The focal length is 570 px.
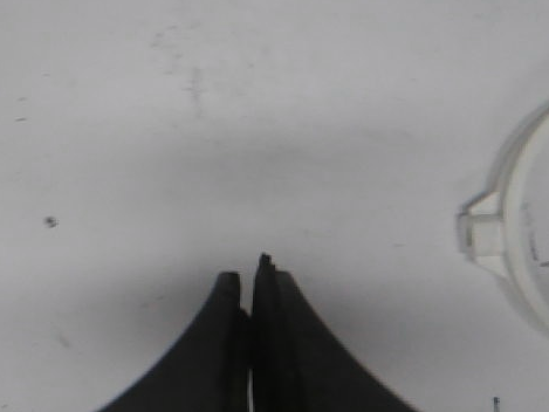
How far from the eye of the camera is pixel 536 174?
256mm

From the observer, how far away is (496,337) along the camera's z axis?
10.13 inches

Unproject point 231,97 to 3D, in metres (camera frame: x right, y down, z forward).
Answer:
(-0.019, -0.047, 0.246)

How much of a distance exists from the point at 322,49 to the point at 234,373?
0.605 ft

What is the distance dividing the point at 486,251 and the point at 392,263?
3.8 centimetres

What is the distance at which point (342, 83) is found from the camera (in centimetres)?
24.9

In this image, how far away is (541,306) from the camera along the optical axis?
23.8 centimetres

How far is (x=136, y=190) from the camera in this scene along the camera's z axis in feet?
0.80

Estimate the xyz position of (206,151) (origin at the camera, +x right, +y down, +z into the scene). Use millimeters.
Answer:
(-29, -23, 246)

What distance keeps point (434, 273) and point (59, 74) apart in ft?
0.60

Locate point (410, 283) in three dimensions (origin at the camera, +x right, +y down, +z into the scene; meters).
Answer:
(0.059, 0.034, 0.254)

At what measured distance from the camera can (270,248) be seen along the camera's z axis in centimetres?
24.9

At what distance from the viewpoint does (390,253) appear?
25.3 cm

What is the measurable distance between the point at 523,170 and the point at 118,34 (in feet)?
0.58

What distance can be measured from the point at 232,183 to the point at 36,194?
83 mm

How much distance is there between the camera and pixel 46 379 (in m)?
0.24

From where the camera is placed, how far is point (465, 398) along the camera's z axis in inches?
10.12

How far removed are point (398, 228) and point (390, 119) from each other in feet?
0.16
